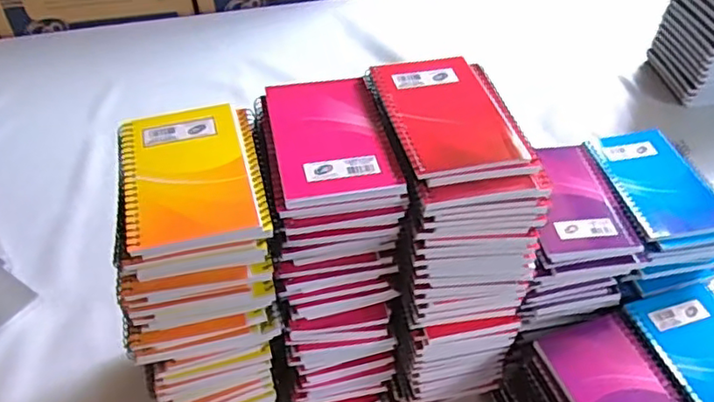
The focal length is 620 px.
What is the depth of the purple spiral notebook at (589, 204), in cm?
55.4
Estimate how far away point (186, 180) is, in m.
0.413
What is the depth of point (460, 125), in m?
0.454
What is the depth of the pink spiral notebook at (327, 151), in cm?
45.0
